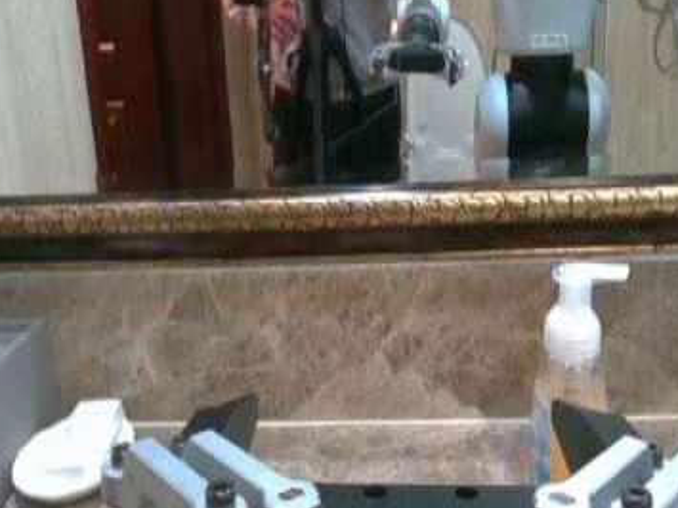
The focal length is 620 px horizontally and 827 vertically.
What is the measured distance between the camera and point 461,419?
1.450ft

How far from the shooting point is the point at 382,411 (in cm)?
44.9

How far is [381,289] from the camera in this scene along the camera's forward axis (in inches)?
16.97

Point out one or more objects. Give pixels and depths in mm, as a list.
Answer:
- white soap dish (71,449): 425 mm
- soap bottle (572,356): 339 mm

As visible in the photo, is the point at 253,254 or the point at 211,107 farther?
the point at 211,107

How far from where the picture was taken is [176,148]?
1458 mm

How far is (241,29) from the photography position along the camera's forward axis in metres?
1.180

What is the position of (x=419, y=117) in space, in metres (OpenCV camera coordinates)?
(0.231, -0.295, 1.735)

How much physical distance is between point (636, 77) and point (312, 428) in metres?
1.777

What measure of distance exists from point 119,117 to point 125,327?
3.399 feet

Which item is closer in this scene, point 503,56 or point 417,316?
point 417,316

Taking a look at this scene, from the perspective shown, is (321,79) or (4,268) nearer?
(4,268)

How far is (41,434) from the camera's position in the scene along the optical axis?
445 mm

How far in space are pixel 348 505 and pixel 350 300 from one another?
1.060 feet

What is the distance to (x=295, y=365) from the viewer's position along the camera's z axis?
0.450 meters

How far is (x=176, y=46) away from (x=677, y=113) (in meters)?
1.506

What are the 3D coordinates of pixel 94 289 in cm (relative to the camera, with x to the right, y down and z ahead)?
(-17.6, 1.8, 45.8)

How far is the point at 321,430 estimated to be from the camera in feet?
1.477
